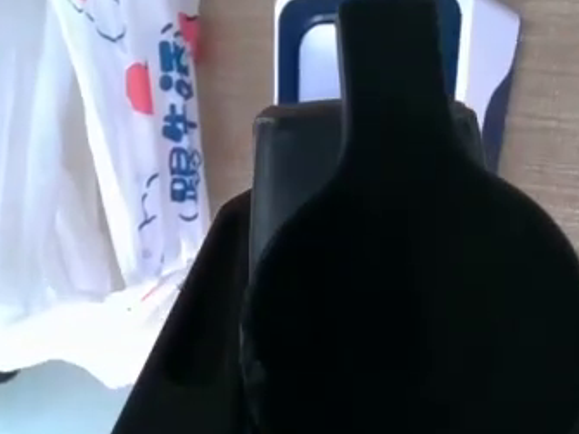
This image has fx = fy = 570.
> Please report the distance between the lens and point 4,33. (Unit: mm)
From the viewpoint of this photo, point 4,33 is 411 millimetres away.
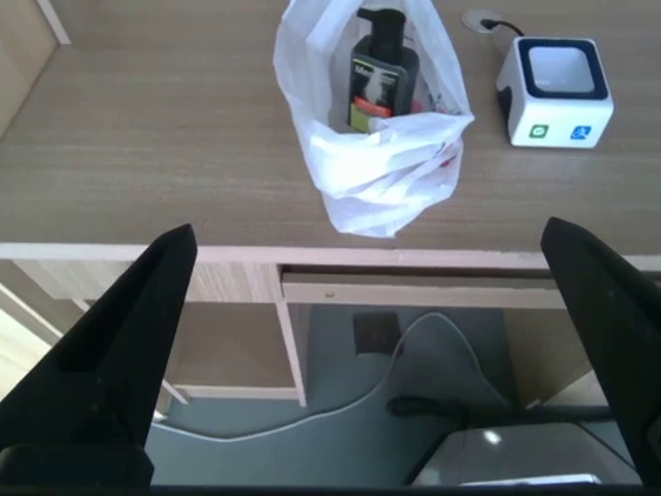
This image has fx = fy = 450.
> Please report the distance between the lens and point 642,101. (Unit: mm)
From the viewpoint of this photo, point 642,101 is 557 millimetres away.
